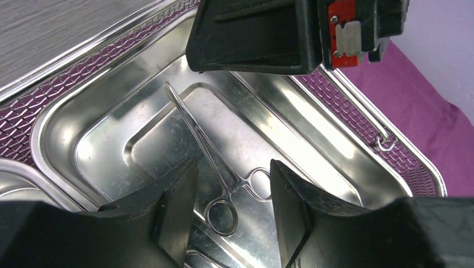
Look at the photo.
Operator: teleop check: sideways distance from claw to the purple cloth located at [430, 120]?
Robot: 26.2 cm right.
Operator: you're the gripper. is the shiny two-compartment rectangular steel tray located at [110, 139] less than 4.3 cm from your fingertips? Return a boolean.
Robot: False
Operator: Checking: how far is the purple cloth located at [430, 120] from my camera right now?
Robot: 32.0 cm.
